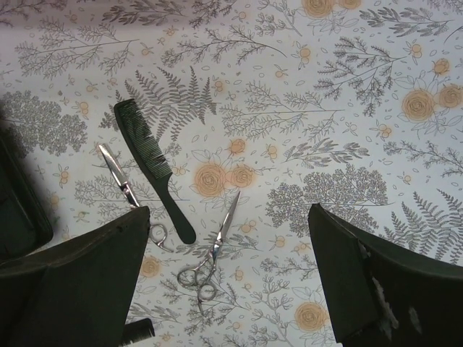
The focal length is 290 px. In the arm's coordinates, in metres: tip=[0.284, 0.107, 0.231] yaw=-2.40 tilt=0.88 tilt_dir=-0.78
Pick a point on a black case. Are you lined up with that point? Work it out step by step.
Black case: pixel (26, 230)
Spot straight below the gripper: (241, 192)
Gap right in the image ≈ -0.271 m
Gap up in the image ≈ -0.050 m
Image right, in the arm's axes = (cos(yaw), sin(yaw)) = (cos(-2.40), sin(-2.40)) = (-0.737, -0.675)
Image up, in the arm's axes = (-sin(yaw), cos(yaw)) = (0.675, -0.737)
Move = gap right × image right + gap up × image up = -0.271 × (-0.737, -0.675) + (-0.050) × (0.675, -0.737) = (0.166, 0.220) m
Goal = tip + move = (0.284, 0.107) + (0.166, 0.220) = (0.450, 0.327) m
Distance to move = √(0.166² + 0.220²) = 0.276 m
Lined up (within 0.02 m)? 0.276 ≥ 0.02, so no
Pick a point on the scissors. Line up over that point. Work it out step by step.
Scissors: pixel (119, 176)
Spot straight below the gripper: (241, 192)
Gap right in the image ≈ -0.160 m
Gap up in the image ≈ 0.019 m
Image right, in the arm's axes = (cos(yaw), sin(yaw)) = (cos(-2.40), sin(-2.40)) = (-0.737, -0.675)
Image up, in the arm's axes = (-sin(yaw), cos(yaw)) = (0.675, -0.737)
Move = gap right × image right + gap up × image up = -0.160 × (-0.737, -0.675) + 0.019 × (0.675, -0.737) = (0.131, 0.094) m
Goal = tip + move = (0.284, 0.107) + (0.131, 0.094) = (0.415, 0.201) m
Distance to move = √(0.131² + 0.094²) = 0.161 m
Lined up to begin with (within 0.02 m)? 0.161 ≥ 0.02, so no
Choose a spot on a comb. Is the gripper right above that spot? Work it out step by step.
Comb: pixel (139, 137)
Spot straight below the gripper: (241, 192)
Gap right in the image ≈ -0.134 m
Gap up in the image ≈ 0.070 m
Image right, in the arm's axes = (cos(yaw), sin(yaw)) = (cos(-2.40), sin(-2.40)) = (-0.737, -0.675)
Image up, in the arm's axes = (-sin(yaw), cos(yaw)) = (0.675, -0.737)
Move = gap right × image right + gap up × image up = -0.134 × (-0.737, -0.675) + 0.070 × (0.675, -0.737) = (0.146, 0.039) m
Goal = tip + move = (0.284, 0.107) + (0.146, 0.039) = (0.430, 0.146) m
Distance to move = √(0.146² + 0.039²) = 0.151 m
Lined up (within 0.02 m)? 0.151 ≥ 0.02, so no
